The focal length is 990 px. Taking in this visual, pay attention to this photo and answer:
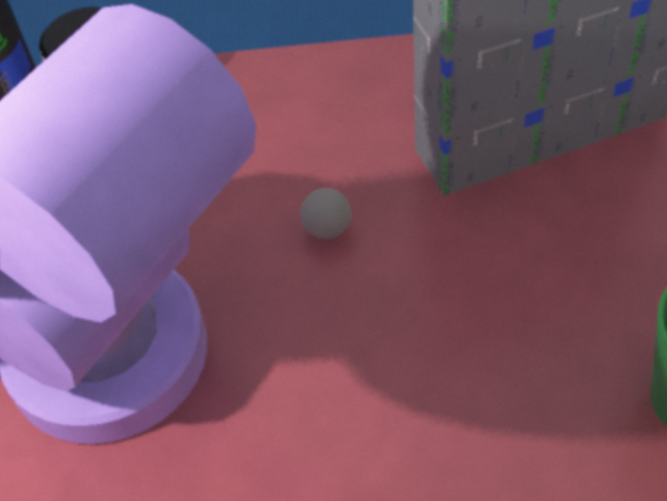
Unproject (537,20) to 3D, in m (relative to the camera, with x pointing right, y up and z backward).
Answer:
(0.143, 0.162, -0.689)

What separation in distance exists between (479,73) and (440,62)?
3.1cm

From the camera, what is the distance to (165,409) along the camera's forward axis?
690 mm

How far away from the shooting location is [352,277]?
2.497ft

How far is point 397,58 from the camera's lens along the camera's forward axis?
90.7 cm

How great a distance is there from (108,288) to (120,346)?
0.213m

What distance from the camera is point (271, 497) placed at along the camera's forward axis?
658 millimetres

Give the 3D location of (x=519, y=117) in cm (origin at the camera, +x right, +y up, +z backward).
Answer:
(14.5, 10.3, -76.3)

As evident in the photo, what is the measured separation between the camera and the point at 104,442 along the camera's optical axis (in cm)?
68.8

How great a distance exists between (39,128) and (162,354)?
0.898ft

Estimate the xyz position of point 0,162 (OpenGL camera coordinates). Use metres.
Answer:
(-0.146, 0.039, -0.438)

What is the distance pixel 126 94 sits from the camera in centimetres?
46.5

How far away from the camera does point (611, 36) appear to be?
0.731m

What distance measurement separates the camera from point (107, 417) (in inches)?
26.24

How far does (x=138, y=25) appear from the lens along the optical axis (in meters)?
0.487

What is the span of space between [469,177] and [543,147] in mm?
67
